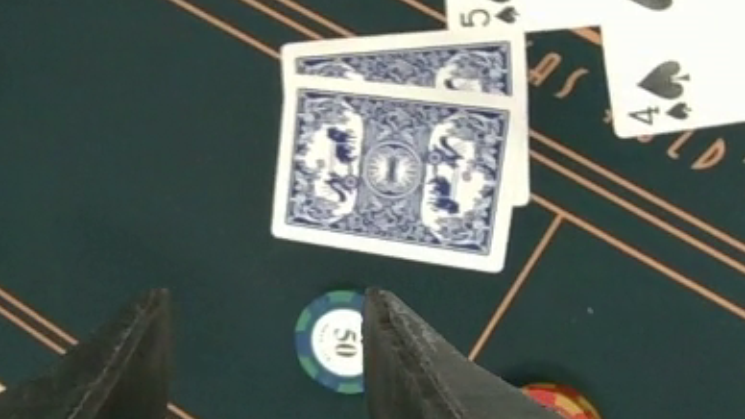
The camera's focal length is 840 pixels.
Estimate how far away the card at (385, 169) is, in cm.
30.9
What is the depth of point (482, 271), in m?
0.303
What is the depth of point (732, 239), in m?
0.276
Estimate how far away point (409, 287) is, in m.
0.312
